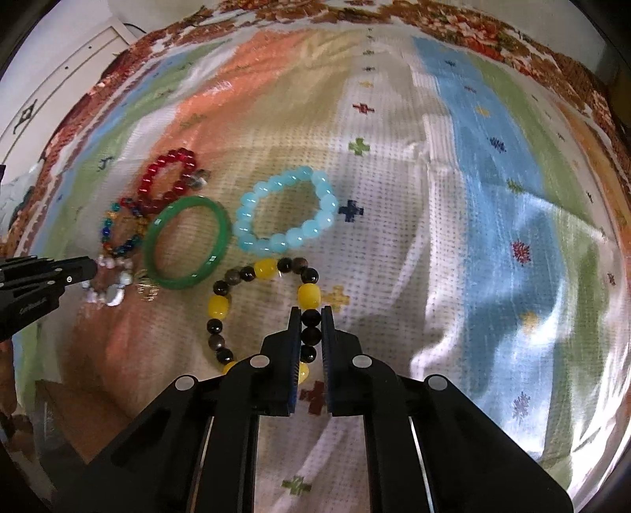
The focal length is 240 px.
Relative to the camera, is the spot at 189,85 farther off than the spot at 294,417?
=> yep
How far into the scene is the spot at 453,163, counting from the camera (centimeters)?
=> 16.0 cm
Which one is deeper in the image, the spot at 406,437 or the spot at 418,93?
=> the spot at 418,93
